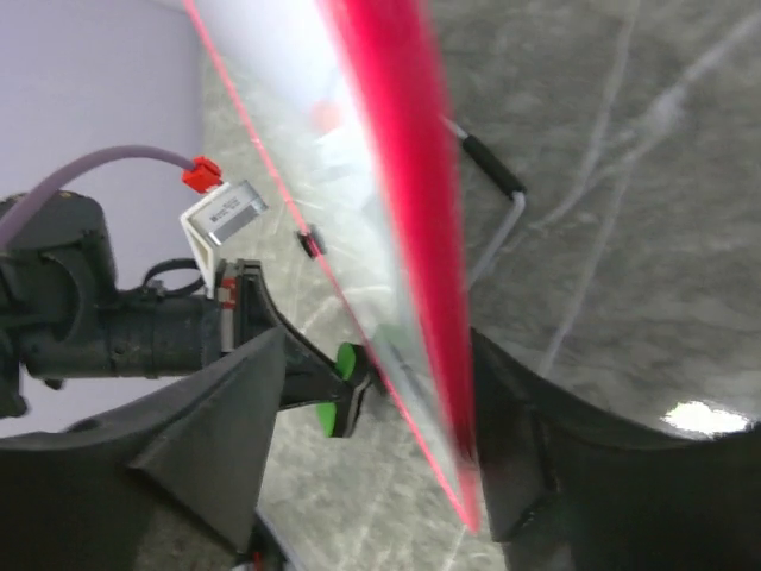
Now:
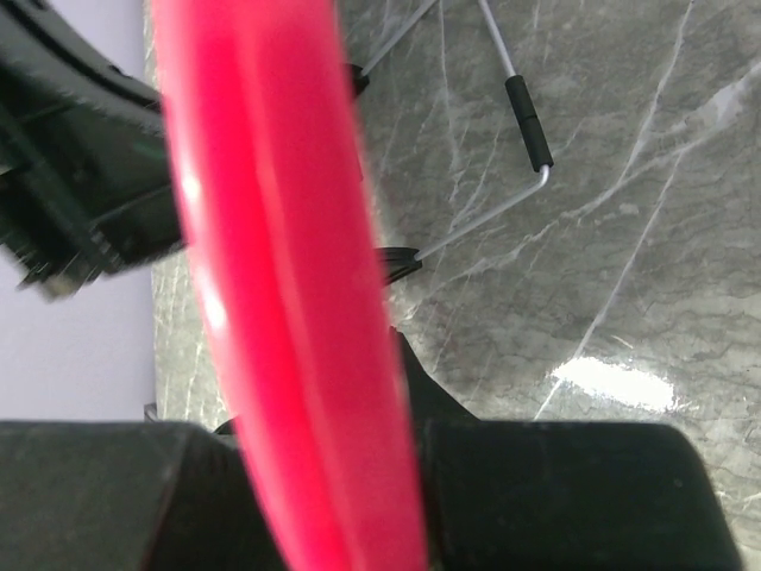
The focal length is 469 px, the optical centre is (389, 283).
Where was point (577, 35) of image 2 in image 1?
[537, 53]
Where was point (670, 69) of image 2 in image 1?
[617, 80]
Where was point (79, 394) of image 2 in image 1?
hidden
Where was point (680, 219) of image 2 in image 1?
[633, 226]
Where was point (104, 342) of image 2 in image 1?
hidden
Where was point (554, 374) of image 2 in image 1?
hidden
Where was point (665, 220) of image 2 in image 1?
[620, 227]
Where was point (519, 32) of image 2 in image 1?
[489, 55]
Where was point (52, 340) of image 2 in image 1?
hidden
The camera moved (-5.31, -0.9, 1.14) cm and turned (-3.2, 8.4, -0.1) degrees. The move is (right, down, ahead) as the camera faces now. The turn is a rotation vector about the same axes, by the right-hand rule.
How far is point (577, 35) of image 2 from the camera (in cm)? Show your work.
Same point in image 1: (537, 53)
Lens distortion: small
Without the rotation = (537, 53) rotated by (3.2, -8.4, 0.1) degrees = (468, 29)
Disparity in x = 468 − 577 = -109 px
Pixels from centre = 468 − 389 = 79 px
Depth = (focal length × move right − pixels from centre × move ahead) ÷ disparity = (469 × (-5.31) − 79 × 1.14) ÷ (-109) = (-2490.39 − 90.06) ÷ (-109) = -2580.45 ÷ (-109) = 23.7 cm
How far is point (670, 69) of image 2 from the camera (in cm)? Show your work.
Same point in image 1: (617, 80)
Lens distortion: small
Without the rotation = (617, 80) rotated by (3.2, -8.4, 0.1) degrees = (542, 61)
Disparity in x = 542 − 670 = -128 px
Pixels from centre = 542 − 389 = 153 px
Depth = (focal length × move right − pixels from centre × move ahead) ÷ disparity = (469 × (-5.31) − 153 × 1.14) ÷ (-128) = (-2490.39 − 174.42) ÷ (-128) = -2664.81 ÷ (-128) = 20.8 cm
